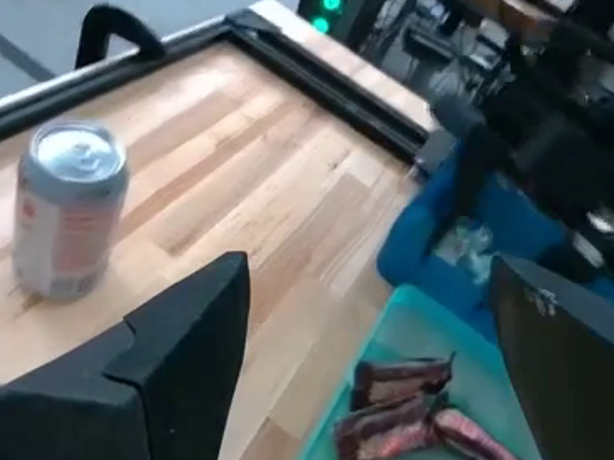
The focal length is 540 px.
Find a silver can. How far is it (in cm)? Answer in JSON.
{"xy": [72, 164], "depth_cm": 32.7}
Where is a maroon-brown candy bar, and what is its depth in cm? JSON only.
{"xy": [387, 382], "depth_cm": 41.9}
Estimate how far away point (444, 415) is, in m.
0.422
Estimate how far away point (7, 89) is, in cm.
169.6
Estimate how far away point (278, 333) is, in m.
0.449
